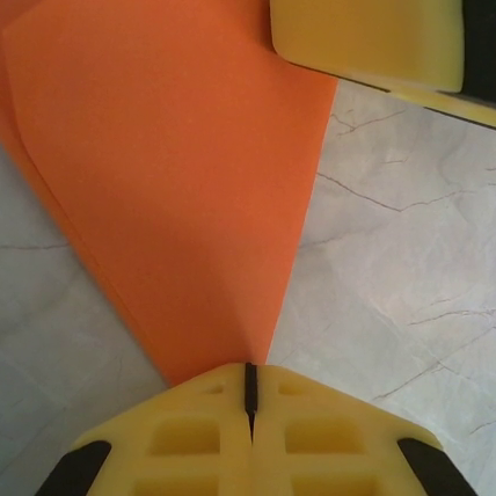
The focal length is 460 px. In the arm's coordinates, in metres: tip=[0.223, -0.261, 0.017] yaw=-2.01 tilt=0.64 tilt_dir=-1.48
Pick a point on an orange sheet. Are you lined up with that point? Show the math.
Orange sheet: pixel (117, 62)
Going straight down, the gripper lands at: (243, 385)
Error right in the picture ~ -0.024 m
Error up in the picture ~ 0.063 m
Picture right, in the arm's axes = (cos(yaw), sin(yaw)) = (cos(-2.01), sin(-2.01)) = (-0.425, -0.905)
Picture up, in the arm's axes = (-sin(yaw), cos(yaw)) = (0.905, -0.425)
Move = error right * picture right + error up * picture up = -0.024 * (-0.425, -0.905) + 0.063 * (0.905, -0.425) = (0.067, -0.005) m
New position = tip + move = (0.223, -0.261) + (0.067, -0.005) = (0.290, -0.266) m
Length of the move = sqrt(0.067**2 + (-0.005)**2) = 0.067 m
Lined up (within 0.02 m)? 0.067 >= 0.02, so no
